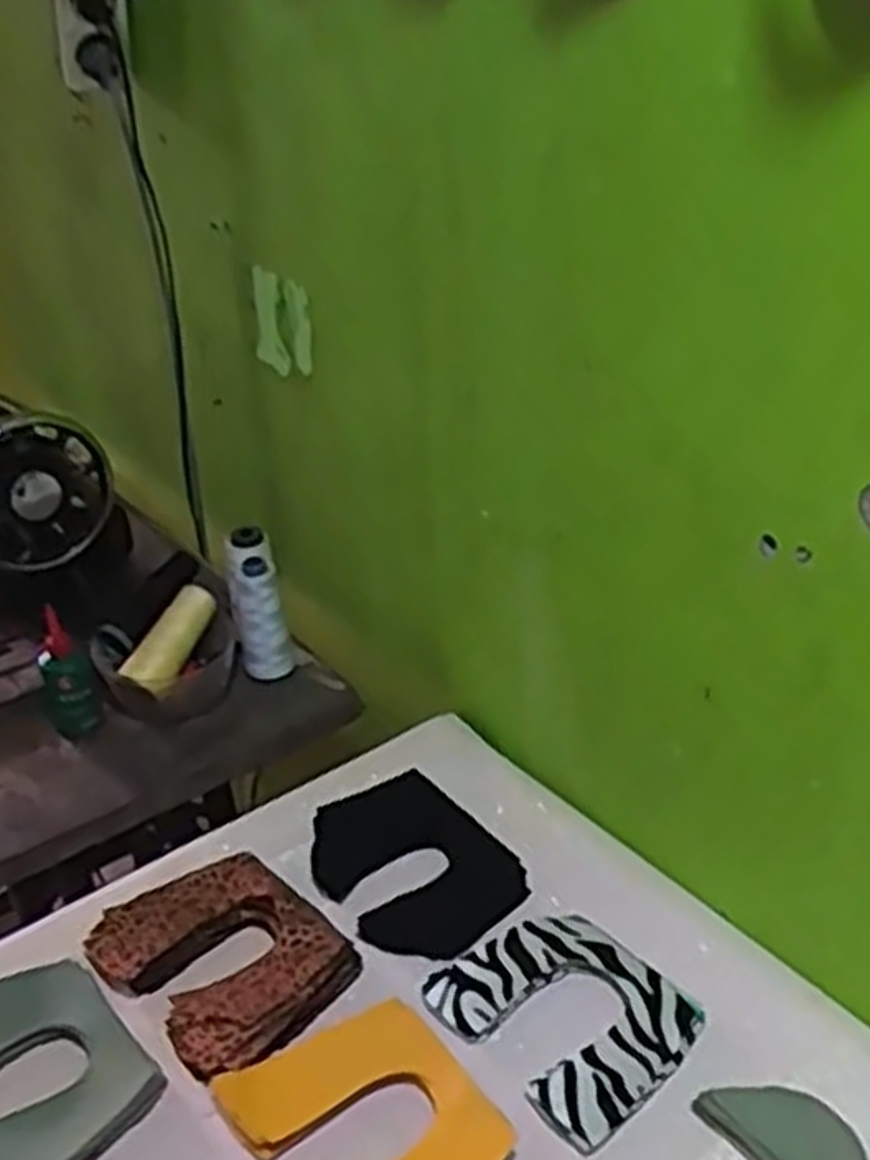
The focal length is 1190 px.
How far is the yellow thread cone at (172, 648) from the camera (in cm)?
103.4
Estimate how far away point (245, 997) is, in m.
0.79
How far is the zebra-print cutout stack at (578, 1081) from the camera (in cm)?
75.7
